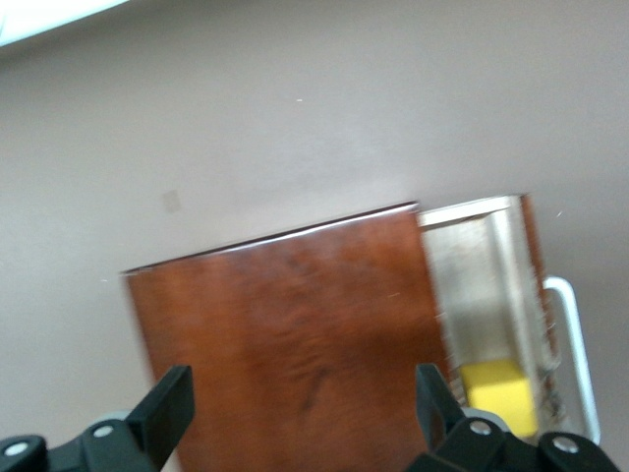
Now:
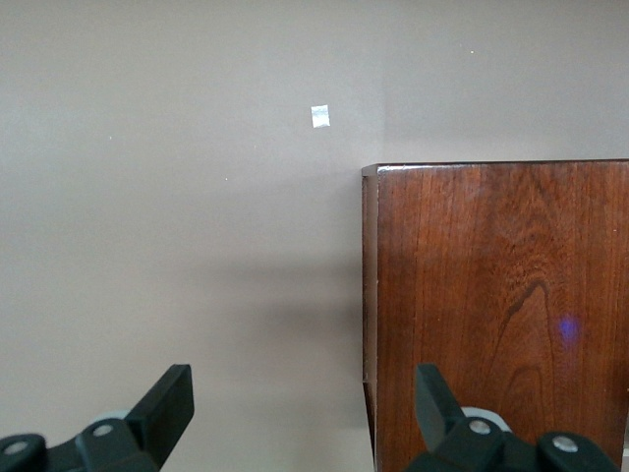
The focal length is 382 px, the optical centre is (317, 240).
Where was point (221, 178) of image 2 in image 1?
[101, 279]
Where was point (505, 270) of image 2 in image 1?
[283, 362]
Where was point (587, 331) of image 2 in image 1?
[402, 420]
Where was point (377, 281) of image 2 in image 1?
hidden
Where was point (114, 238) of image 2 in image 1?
[26, 352]
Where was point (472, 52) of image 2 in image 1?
[300, 100]
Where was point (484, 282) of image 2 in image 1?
[263, 379]
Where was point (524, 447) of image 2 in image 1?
on the gripper
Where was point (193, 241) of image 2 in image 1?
[91, 343]
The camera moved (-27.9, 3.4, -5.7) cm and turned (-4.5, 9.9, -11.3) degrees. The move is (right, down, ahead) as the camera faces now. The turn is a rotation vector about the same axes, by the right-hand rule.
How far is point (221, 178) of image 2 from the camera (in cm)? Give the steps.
Match in image 1: (101, 279)
Lens distortion: small
Without the rotation = (101, 279) rotated by (4.5, -9.9, 11.3) degrees = (3, 197)
Parallax in x = 3 − 221 = -218 px
Pixels from centre = 3 − 317 = -314 px
Depth = (focal length × move right − pixels from centre × move ahead) ÷ parallax = (382 × (-27.9) − (-314) × (-5.7)) ÷ (-218) = (-10657.8 − 1789.8) ÷ (-218) = -12447.6 ÷ (-218) = 57.1 cm
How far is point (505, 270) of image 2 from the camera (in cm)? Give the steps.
Match in image 1: (283, 362)
Lens distortion: small
Without the rotation = (283, 362) rotated by (4.5, -9.9, 11.3) degrees = (196, 318)
Parallax in x = 196 − 505 = -309 px
Pixels from centre = 196 − 317 = -121 px
Depth = (focal length × move right − pixels from centre × move ahead) ÷ parallax = (382 × (-27.9) − (-121) × (-5.7)) ÷ (-309) = (-10657.8 − 689.7) ÷ (-309) = -11347.5 ÷ (-309) = 36.7 cm
